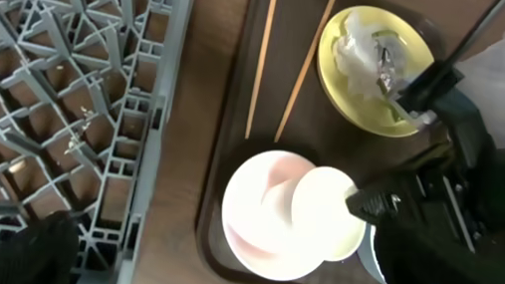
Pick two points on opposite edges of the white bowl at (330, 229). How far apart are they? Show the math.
True size ≈ 7.8 cm
Edge pixels: (328, 167), (328, 260)
Size in pixels = 260 - 167 = 93 px
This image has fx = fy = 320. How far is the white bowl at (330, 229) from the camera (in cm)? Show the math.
Distance from the camera = focal length * true size / size in pixels = 320 * 7.8 / 93 = 26.8 cm
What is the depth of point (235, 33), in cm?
40.9
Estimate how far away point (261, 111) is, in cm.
38.6
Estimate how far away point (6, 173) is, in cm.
30.4
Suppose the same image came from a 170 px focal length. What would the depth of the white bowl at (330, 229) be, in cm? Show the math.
Distance from the camera = focal length * true size / size in pixels = 170 * 7.8 / 93 = 14.3 cm
